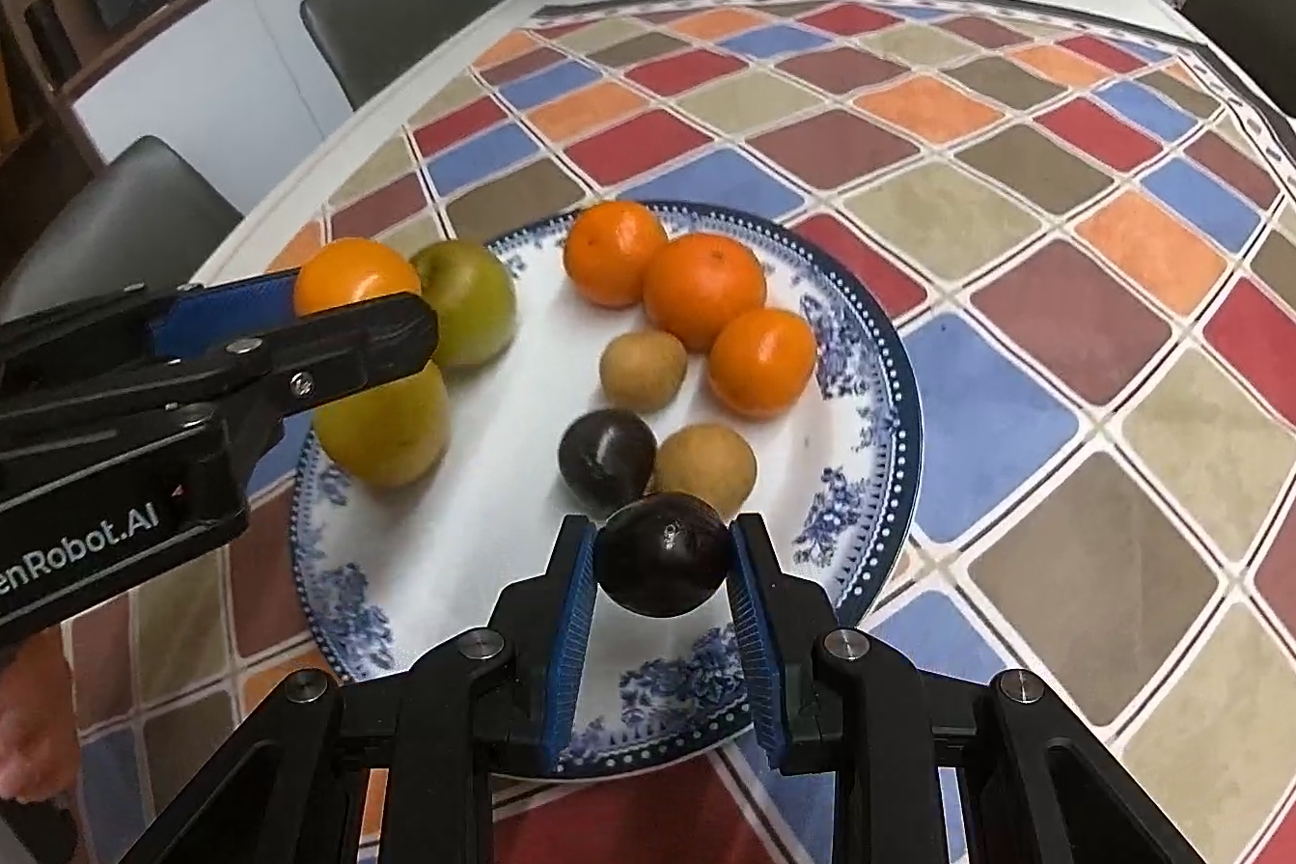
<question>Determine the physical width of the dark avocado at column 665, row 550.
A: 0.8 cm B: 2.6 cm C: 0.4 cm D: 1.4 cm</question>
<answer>B</answer>
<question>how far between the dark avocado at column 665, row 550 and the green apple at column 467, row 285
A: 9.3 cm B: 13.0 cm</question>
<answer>B</answer>
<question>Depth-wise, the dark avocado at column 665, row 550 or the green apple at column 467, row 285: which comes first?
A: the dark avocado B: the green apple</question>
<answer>A</answer>
